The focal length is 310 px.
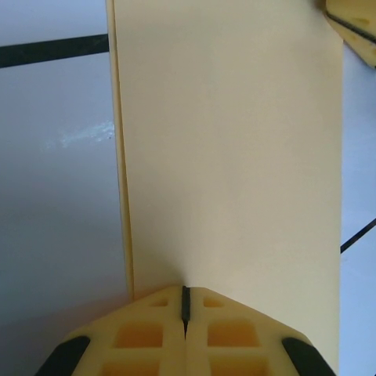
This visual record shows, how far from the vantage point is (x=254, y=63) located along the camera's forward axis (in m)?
0.10

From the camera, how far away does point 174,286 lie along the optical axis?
0.293 feet

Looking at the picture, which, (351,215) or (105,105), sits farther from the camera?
(351,215)

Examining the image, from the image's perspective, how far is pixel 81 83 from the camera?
0.231 feet

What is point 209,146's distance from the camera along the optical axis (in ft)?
0.31

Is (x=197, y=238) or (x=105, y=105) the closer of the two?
(x=105, y=105)

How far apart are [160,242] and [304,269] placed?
73mm

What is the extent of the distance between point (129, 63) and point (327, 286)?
0.13m

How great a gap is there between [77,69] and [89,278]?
5.0cm

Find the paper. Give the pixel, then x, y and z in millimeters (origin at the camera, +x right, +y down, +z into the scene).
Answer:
[229,141], at (13, -15, 98)

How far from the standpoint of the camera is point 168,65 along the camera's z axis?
0.08 meters

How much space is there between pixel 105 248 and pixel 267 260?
64 millimetres

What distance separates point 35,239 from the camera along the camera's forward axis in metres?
0.07

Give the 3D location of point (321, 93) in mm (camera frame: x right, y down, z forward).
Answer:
(52, -37, 121)

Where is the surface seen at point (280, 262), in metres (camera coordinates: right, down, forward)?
(0.036, 0.029, 0.120)

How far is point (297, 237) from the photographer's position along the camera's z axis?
0.12m

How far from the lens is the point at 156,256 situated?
88mm
